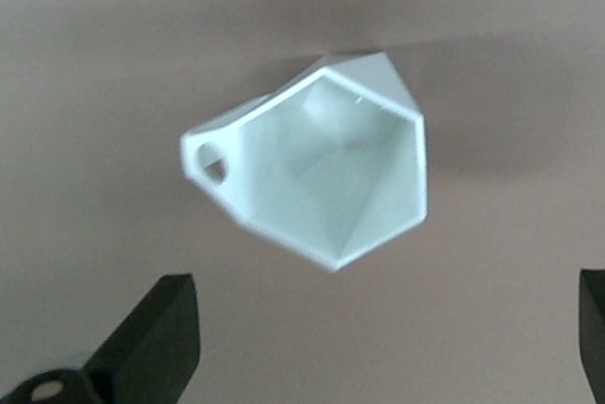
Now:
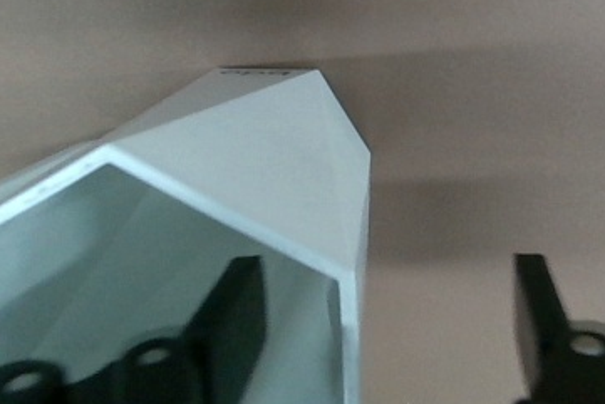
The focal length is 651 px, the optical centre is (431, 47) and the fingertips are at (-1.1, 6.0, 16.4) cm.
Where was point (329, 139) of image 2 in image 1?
[400, 81]
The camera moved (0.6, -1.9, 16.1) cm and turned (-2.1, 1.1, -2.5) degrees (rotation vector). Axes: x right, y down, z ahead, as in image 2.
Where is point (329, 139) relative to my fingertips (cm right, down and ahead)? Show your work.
Match in image 1: (400, 81)
Lens distortion: small
Corrected for the turn = (400, 81) rotated by (2.1, -1.1, 2.5) degrees = (387, 55)
Parallax in y = 55 − 139 = -84 px
Pixels from centre = 55 − 47 = 8 px
Depth = (focal length × move down − pixels from centre × move ahead) ÷ parallax = (651 × (-1.9) − 8 × 16.1) ÷ (-84) = (-1236.9 − 128.8) ÷ (-84) = -1365.7 ÷ (-84) = 16.3 cm
Right of the camera = (x − centre x) × depth ÷ focal length = (329 − 431) × 16.3 ÷ 651 = -2.6 cm
Down from the camera = (y − centre y) × depth ÷ focal length = (139 − 47) × 16.3 ÷ 651 = 2.3 cm
From the fingertips = (right, down, depth) − fingertips = (-2.6, 2.3, 16.3) − (-1.1, 6.0, 16.4) = (-1.5, -3.7, -0.1) cm
Between the fingers? no
